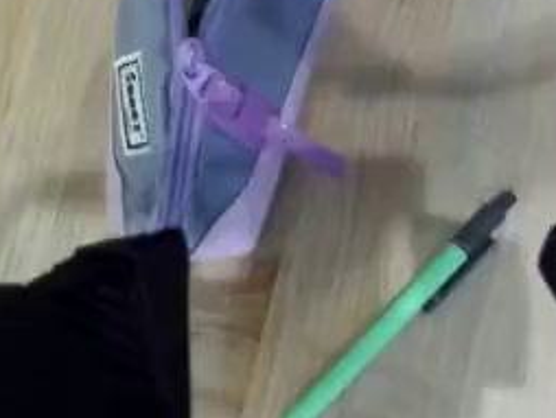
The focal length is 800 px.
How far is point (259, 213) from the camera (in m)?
0.350
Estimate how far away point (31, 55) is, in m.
0.378
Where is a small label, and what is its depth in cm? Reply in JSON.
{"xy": [134, 119], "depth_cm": 30.4}
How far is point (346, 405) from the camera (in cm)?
35.6
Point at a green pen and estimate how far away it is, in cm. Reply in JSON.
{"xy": [421, 296], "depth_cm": 34.8}
